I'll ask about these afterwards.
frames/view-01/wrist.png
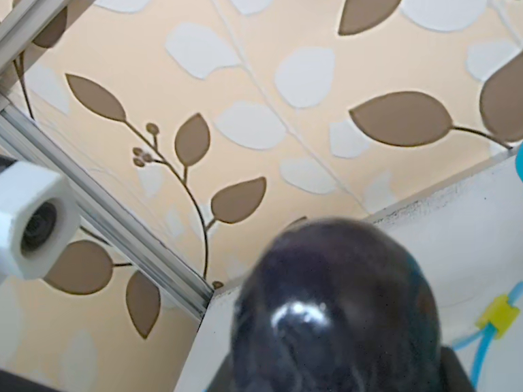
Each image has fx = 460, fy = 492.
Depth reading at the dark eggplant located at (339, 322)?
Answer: ~2.9 in.
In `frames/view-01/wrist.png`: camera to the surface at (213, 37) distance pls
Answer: ~20.0 in.
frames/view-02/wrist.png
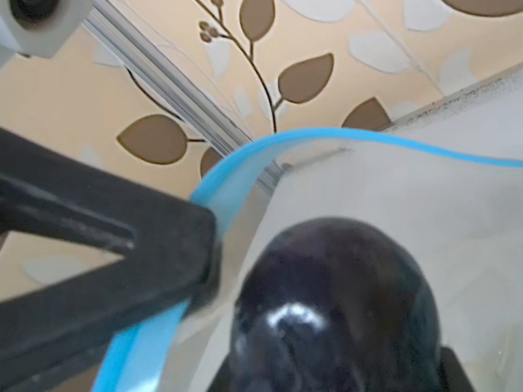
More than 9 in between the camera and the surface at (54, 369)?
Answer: No.
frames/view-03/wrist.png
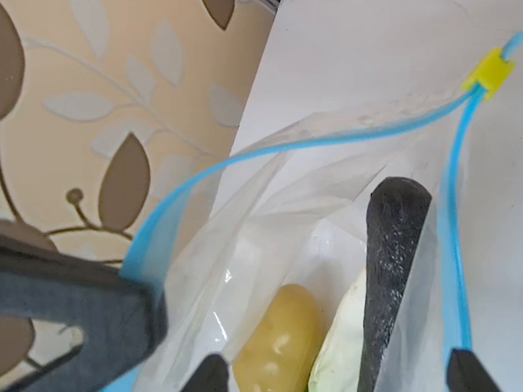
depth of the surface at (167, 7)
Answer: ~24.4 in.
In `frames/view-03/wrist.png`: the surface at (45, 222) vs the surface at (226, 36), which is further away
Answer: The surface at (226, 36).
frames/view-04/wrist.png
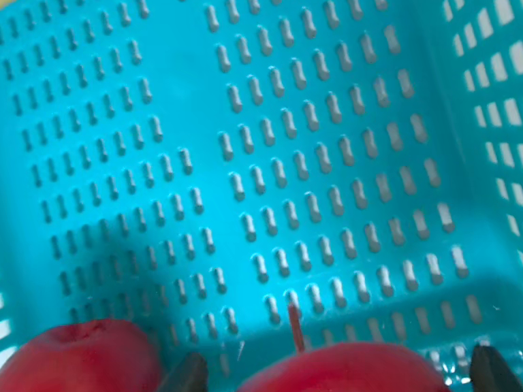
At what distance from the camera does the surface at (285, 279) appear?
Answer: ~7.1 in.
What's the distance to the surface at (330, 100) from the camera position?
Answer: ~6.4 in.
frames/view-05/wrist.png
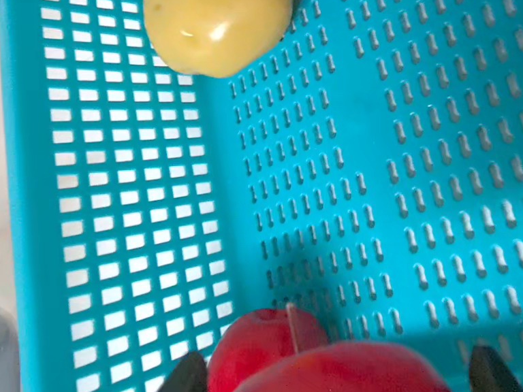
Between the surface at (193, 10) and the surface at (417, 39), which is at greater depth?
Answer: The surface at (193, 10).
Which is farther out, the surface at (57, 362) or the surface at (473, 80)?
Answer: The surface at (57, 362).
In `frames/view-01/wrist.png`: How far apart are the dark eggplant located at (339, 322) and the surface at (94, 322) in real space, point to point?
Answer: ~26.0 in.
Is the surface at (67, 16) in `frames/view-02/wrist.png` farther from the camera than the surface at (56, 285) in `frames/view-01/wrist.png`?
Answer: No.
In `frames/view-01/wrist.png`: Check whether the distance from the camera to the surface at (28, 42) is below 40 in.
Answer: Yes.
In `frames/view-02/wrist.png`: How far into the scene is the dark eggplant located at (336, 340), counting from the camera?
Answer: ~2.9 in.
